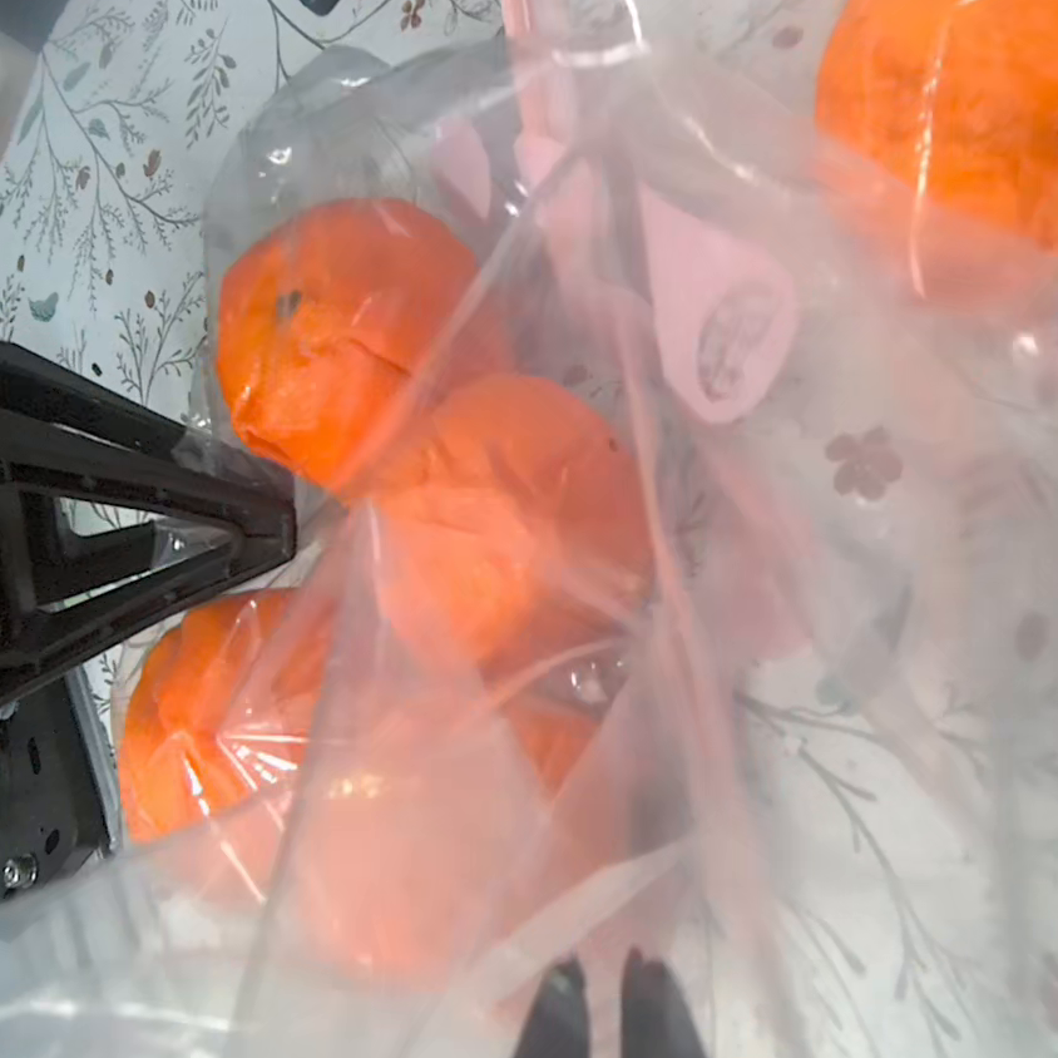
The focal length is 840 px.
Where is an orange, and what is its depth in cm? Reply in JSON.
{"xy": [339, 300], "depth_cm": 19.3}
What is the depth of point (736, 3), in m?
0.225
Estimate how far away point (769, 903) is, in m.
0.189
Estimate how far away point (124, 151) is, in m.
0.380
